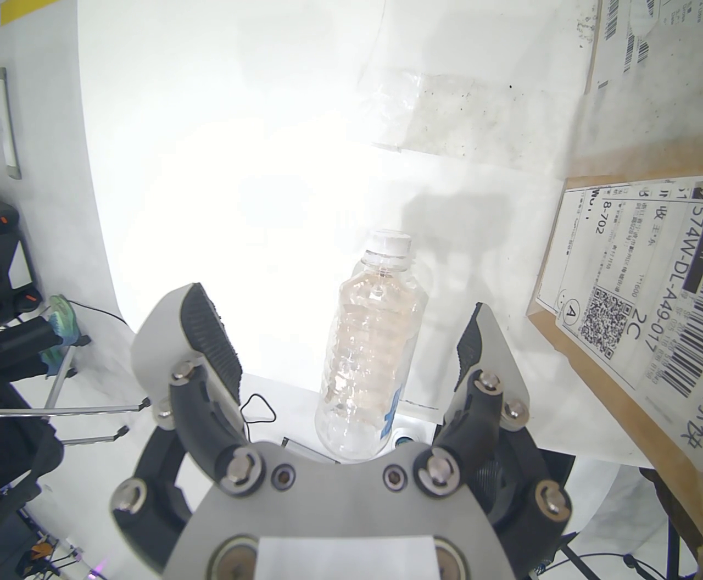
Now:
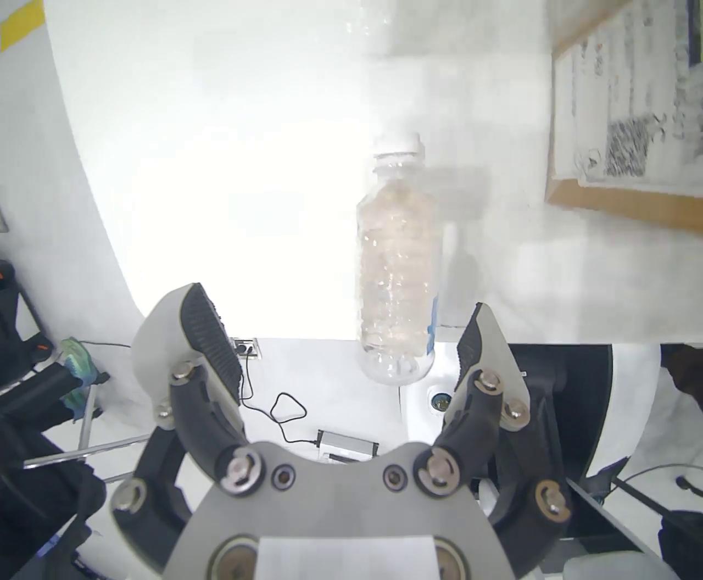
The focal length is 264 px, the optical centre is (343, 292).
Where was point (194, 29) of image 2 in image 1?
[218, 73]
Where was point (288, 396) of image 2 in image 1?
[261, 398]
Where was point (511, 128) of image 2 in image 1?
[506, 242]
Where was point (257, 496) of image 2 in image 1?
on the gripper
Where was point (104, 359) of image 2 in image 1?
[88, 323]
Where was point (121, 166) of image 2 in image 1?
[128, 182]
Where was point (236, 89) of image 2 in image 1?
[250, 142]
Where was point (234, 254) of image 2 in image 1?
[221, 288]
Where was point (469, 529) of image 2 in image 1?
on the gripper
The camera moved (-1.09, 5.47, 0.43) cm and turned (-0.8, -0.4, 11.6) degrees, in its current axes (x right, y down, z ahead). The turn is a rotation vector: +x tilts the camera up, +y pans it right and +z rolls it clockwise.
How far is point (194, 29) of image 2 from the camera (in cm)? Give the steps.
In image 1: (218, 73)
Lens distortion: too large to triangulate
Estimated depth ~ 18.3 cm
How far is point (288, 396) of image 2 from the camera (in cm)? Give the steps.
In image 1: (261, 398)
Lens distortion: small
With the camera's turn undone = (261, 398) rotated by (0.8, 0.4, -11.6) degrees = (286, 408)
Shift in y = 408 - 396 = 12 px
Pixels from centre = 408 - 292 = 116 px
Depth = (focal length * move down - pixels from centre * move ahead) / shift = (264 * 5.47 - 116 * 0.43) / 12 = (1444.08 - 49.88) / 12 = 1394.2 / 12 = 116.2 cm
